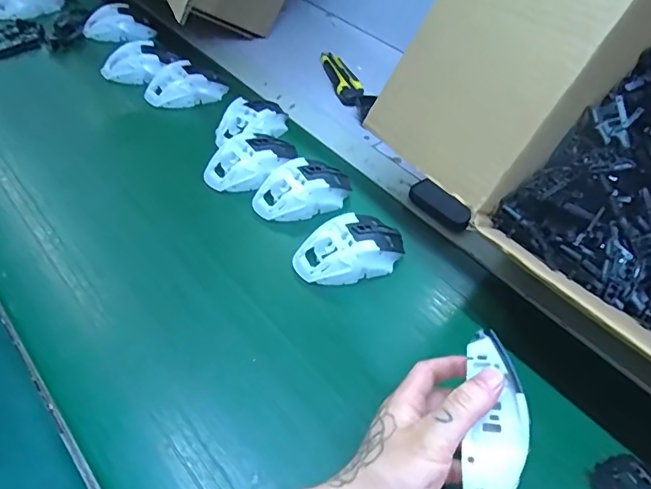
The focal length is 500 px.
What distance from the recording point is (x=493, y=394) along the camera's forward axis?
28.6 centimetres

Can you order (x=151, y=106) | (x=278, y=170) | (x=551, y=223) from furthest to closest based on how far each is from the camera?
(x=151, y=106) → (x=278, y=170) → (x=551, y=223)

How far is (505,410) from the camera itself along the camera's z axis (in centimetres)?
29.5

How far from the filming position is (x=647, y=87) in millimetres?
416

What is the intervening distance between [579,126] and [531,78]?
0.285 ft

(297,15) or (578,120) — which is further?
(297,15)

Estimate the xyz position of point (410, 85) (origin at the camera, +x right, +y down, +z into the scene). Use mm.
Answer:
(81, -151, 476)

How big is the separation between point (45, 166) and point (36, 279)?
12.36 inches

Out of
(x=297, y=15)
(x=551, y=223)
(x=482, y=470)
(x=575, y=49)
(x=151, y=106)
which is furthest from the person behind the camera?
(x=297, y=15)

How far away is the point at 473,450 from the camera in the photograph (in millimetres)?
286

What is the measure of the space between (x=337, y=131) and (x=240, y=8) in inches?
11.70

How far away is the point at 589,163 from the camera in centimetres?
40.9

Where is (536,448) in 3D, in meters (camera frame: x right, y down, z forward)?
(0.162, 0.157, 0.383)

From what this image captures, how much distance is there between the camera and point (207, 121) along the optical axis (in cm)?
74.1

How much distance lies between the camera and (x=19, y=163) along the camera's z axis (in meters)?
0.67

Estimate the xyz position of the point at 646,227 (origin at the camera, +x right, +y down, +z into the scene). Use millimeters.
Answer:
(265, -14, 413)

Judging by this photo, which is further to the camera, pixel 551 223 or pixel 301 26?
pixel 301 26

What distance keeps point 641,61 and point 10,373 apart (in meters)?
0.59

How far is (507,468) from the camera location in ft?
0.93

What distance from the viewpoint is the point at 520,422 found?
289mm

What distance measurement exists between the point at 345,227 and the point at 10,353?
1.015 ft

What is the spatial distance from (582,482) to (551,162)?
0.26 metres

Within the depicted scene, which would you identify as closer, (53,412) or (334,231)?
(53,412)
